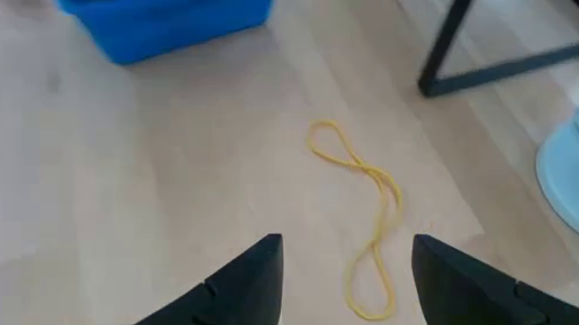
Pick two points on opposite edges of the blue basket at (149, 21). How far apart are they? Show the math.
True size ≈ 13.1 cm
Edges: (82, 21), (263, 21)
Apparent size = 263 − 82 = 181 px
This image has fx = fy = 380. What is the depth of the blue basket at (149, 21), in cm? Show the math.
Depth = focal length × true size / apparent size = 380 × 13.1 / 181 = 27.5 cm
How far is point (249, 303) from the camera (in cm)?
6.9
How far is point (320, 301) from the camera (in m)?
0.212
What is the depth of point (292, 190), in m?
0.243
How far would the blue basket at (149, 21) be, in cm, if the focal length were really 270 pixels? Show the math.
Depth = focal length × true size / apparent size = 270 × 13.1 / 181 = 19.5 cm
